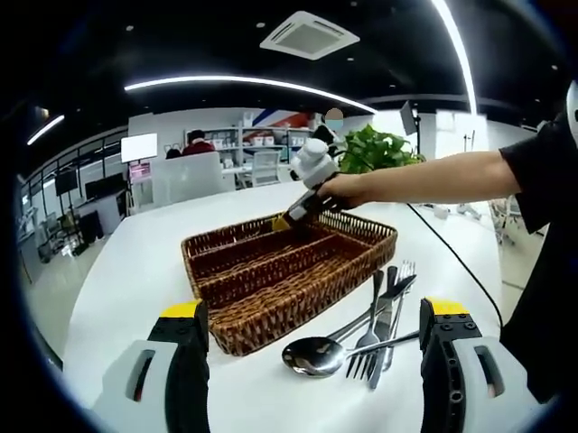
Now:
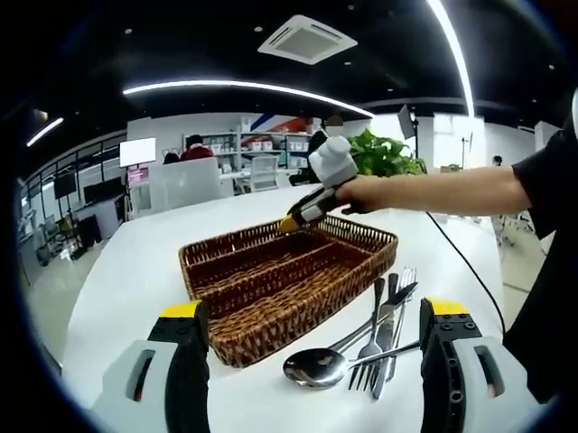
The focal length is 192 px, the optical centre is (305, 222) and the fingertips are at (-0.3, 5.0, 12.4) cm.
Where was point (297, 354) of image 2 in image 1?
[296, 342]
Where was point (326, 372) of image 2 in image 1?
[324, 360]
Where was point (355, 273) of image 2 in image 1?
[354, 265]
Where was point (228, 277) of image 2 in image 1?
[230, 268]
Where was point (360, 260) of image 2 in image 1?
[359, 252]
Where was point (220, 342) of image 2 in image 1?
[221, 329]
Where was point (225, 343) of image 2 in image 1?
[225, 330]
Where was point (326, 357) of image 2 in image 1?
[324, 345]
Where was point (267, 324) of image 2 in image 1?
[267, 312]
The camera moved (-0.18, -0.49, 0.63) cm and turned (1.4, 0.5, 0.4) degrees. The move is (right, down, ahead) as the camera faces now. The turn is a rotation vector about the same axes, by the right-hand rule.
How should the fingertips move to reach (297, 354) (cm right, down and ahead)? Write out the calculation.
Same point in image 1: (296, 342)
Lens distortion: too large to triangulate
Depth ≈ 14.8 cm
Right of the camera ≈ -0.8 cm
Down from the camera ≈ 12.3 cm
Offset = (right, down, depth) - fingertips = (-0.8, 12.3, 14.8) - (-0.3, 5.0, 12.4) = (-0.5, 7.3, 2.4) cm
Would the fingertips close on that exact spot? no
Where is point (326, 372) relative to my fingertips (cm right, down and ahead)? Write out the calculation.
Same point in image 1: (324, 360)
Lens distortion: too large to triangulate
Depth ≈ 13.4 cm
Right of the camera ≈ 1.9 cm
Down from the camera ≈ 13.6 cm
Offset = (right, down, depth) - fingertips = (1.9, 13.6, 13.4) - (-0.3, 5.0, 12.4) = (2.2, 8.6, 1.0) cm
Would the fingertips close on that exact spot? no
